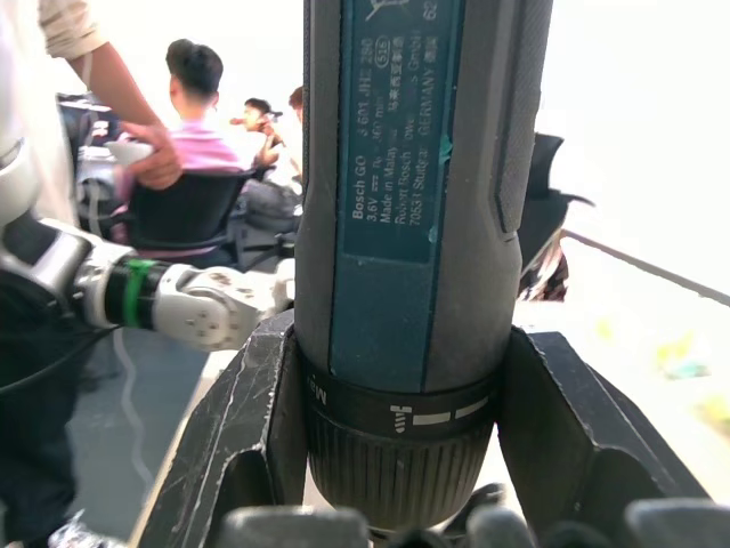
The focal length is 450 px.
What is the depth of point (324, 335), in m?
0.072
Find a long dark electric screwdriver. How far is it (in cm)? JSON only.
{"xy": [422, 90], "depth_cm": 5.9}
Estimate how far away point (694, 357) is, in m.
0.541
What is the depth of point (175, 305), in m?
0.340
